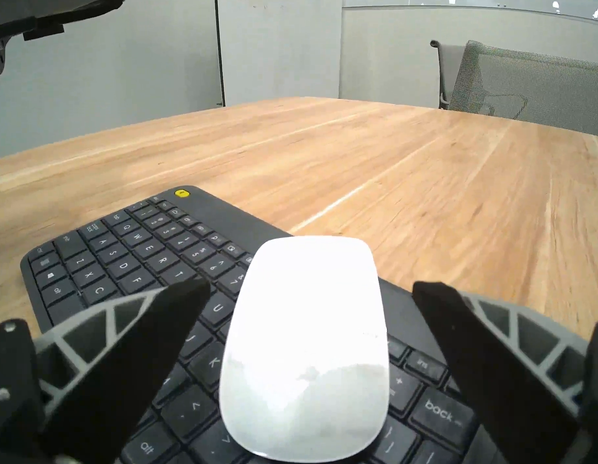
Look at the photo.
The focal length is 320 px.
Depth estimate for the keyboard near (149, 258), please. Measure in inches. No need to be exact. about 7 inches
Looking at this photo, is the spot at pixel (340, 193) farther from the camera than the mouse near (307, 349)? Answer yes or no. yes
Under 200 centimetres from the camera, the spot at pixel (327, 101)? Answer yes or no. yes
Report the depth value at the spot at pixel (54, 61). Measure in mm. about 1345 millimetres
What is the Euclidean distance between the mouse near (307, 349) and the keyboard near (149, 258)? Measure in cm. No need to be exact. about 12 centimetres
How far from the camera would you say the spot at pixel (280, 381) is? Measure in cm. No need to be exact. about 10 centimetres
